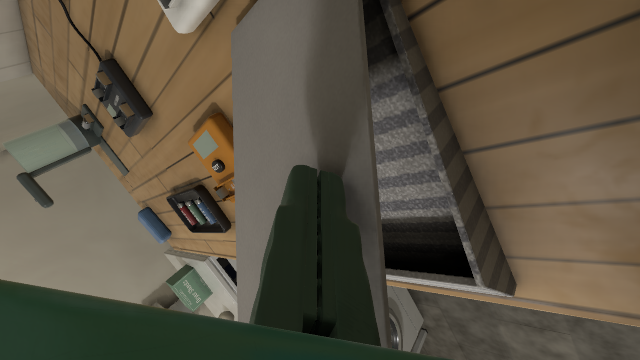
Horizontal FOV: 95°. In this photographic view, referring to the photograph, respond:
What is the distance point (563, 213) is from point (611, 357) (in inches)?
67.39

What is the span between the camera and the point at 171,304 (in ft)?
4.97

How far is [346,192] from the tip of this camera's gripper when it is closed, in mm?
26

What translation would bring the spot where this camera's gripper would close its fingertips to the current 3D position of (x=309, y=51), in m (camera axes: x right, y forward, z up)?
(-0.002, 0.005, 0.061)

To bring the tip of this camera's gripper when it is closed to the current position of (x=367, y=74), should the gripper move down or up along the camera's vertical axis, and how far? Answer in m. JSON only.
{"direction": "up", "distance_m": 0.039}

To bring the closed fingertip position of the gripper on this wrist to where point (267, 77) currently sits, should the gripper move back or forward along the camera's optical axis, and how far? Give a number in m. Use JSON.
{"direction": "forward", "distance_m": 0.037}

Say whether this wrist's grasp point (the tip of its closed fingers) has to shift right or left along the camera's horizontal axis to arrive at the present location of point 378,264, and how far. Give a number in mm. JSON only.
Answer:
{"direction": "right", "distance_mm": 26}

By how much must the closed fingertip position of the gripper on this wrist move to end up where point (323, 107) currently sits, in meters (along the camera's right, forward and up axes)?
(0.005, -0.005, 0.030)

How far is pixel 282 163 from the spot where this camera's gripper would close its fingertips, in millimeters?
28

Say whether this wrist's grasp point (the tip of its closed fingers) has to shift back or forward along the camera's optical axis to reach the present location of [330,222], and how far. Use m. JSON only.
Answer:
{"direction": "back", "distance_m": 0.051}

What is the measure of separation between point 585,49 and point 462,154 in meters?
0.07

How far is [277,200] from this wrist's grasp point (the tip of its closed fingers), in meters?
0.04

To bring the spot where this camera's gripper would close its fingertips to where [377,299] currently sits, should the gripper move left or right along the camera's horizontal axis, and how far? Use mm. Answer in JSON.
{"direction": "right", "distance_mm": 26}

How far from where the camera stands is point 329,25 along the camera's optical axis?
0.460ft

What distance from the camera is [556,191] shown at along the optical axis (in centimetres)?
16.2

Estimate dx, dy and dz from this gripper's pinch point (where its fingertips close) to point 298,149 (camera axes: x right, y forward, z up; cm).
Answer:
(-0.8, 1.0, 1.1)

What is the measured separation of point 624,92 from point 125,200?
1.72m

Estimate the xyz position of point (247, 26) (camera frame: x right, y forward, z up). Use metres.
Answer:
(-0.051, 0.207, 0.108)

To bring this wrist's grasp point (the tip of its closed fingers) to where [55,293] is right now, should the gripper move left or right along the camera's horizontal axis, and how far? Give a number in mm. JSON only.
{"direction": "left", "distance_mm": 33}

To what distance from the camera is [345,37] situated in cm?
13.2
